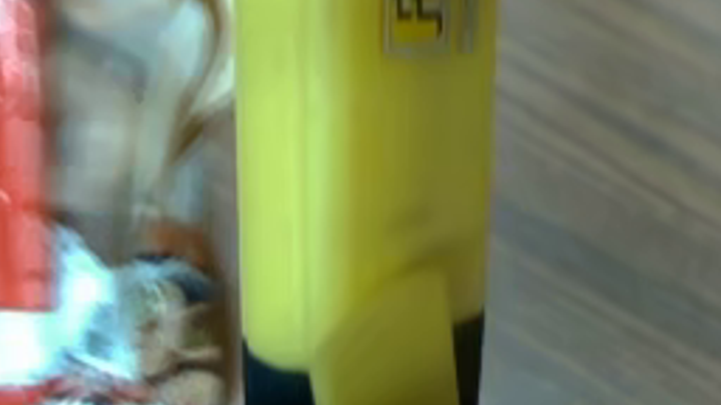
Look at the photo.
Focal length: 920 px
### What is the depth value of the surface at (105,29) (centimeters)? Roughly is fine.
25cm

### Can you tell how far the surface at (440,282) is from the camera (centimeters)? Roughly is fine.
8cm

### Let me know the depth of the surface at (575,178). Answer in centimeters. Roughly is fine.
25cm

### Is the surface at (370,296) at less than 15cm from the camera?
Yes

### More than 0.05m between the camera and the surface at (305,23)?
Yes

